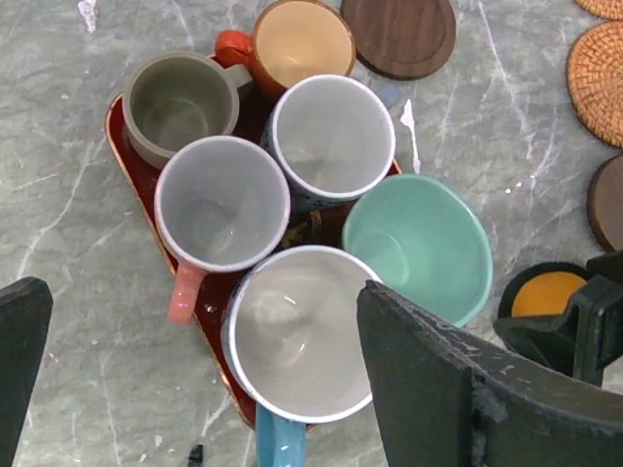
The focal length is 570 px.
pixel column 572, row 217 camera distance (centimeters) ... 45.1
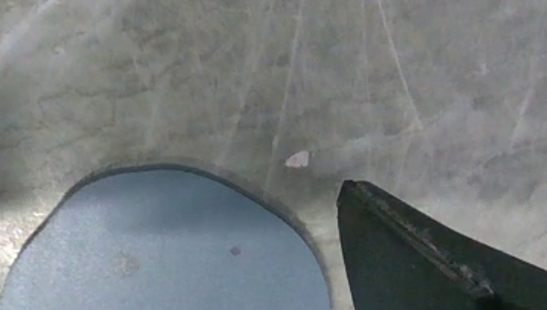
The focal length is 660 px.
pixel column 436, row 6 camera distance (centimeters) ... 14.7
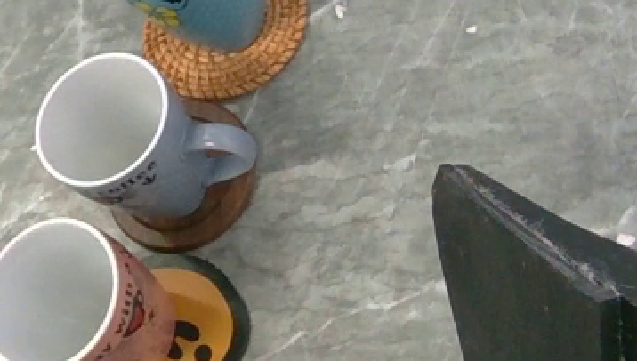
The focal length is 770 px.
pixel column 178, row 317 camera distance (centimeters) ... 40.9
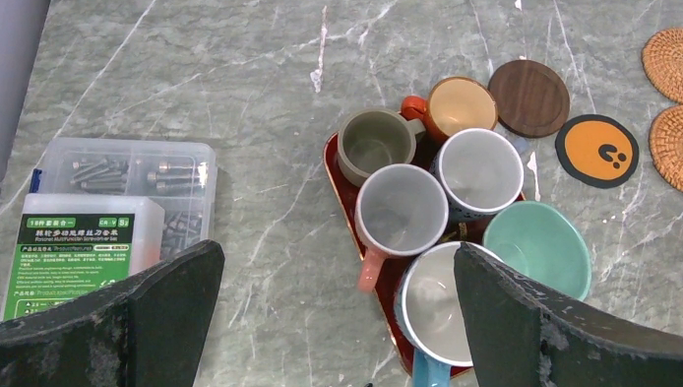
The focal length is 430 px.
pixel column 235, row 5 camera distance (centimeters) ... 45.6
